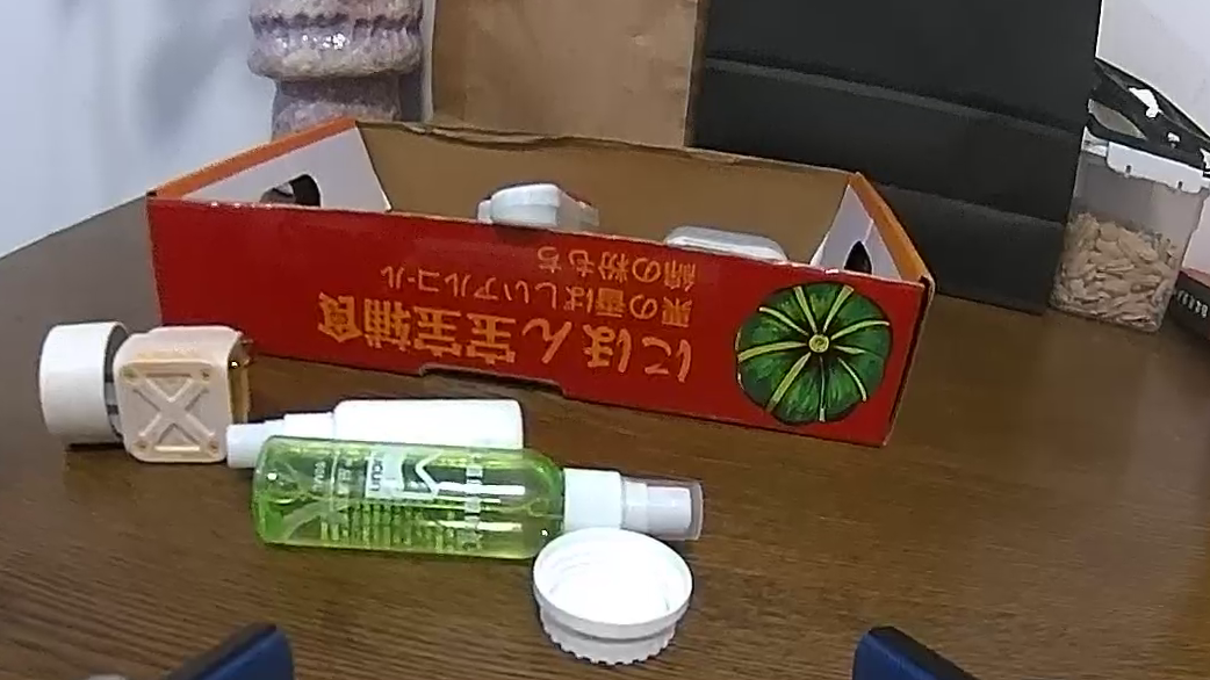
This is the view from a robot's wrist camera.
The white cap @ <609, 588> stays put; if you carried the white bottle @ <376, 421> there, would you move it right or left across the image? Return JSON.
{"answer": "right"}
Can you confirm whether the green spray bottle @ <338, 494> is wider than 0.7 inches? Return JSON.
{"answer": true}
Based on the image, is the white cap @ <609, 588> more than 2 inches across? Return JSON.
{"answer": false}
